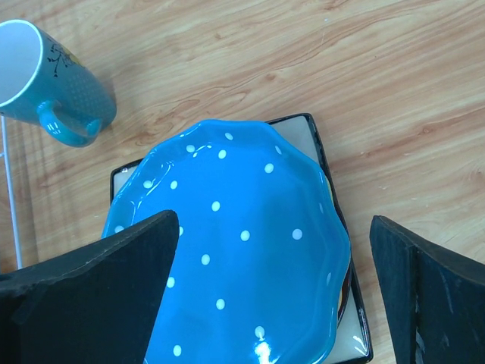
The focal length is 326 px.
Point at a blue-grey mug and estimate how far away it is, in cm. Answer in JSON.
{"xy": [35, 75], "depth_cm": 25.9}
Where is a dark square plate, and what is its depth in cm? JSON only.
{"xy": [308, 137], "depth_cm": 28.7}
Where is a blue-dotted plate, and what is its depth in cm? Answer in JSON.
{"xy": [233, 242], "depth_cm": 22.1}
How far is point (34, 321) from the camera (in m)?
0.065
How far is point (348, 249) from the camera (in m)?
0.178
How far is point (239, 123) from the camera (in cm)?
22.9
